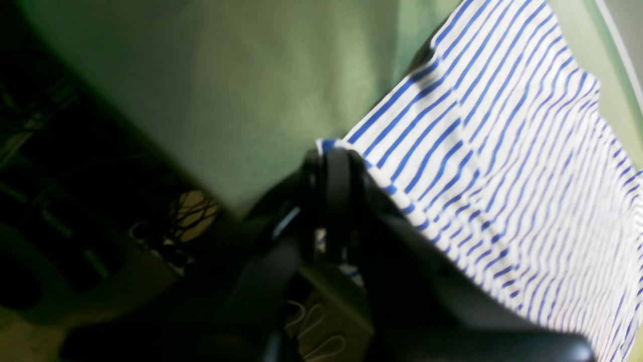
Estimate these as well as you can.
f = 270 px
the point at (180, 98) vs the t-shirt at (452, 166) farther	t-shirt at (452, 166)
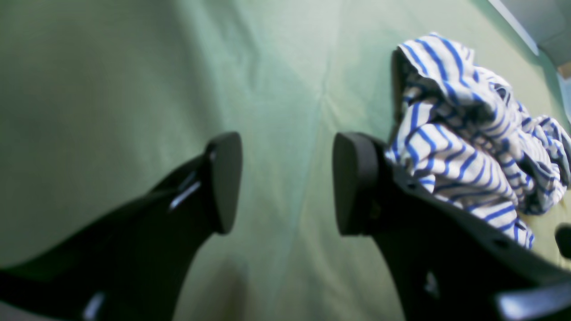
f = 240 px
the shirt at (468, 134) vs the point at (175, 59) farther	shirt at (468, 134)
